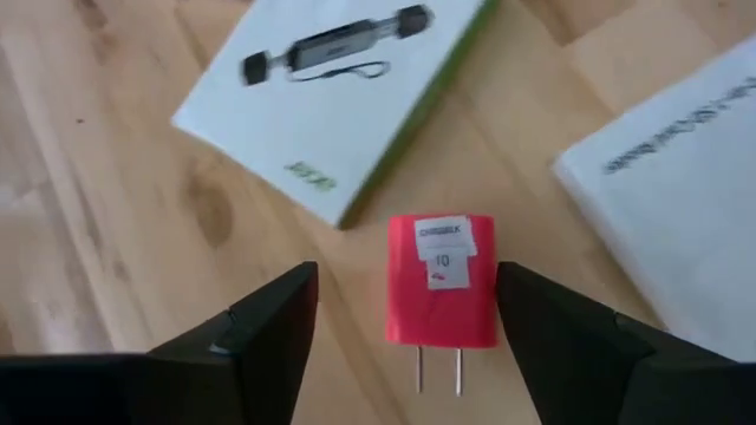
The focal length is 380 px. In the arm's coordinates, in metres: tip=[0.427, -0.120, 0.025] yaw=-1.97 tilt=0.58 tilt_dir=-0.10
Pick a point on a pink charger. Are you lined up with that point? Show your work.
Pink charger: pixel (443, 281)
Spot straight below the gripper: (416, 282)
Offset right in the picture ≈ 0.008 m
Offset up in the picture ≈ 0.000 m
Picture right, in the arm's axes = (cos(yaw), sin(yaw)) = (cos(-1.97), sin(-1.97)) = (-0.389, -0.921)
Picture up, in the arm's axes = (-sin(yaw), cos(yaw)) = (0.921, -0.389)
Move = offset right × picture right + offset up × picture up = 0.008 × (-0.389, -0.921) + 0.000 × (0.921, -0.389) = (-0.003, -0.007) m
New position = tip + move = (0.427, -0.120) + (-0.003, -0.007) = (0.424, -0.127) m
Distance to move = √((-0.003)² + (-0.007)²) = 0.008 m
Lined up (within 0.02 m)? 0.008 < 0.02, so yes
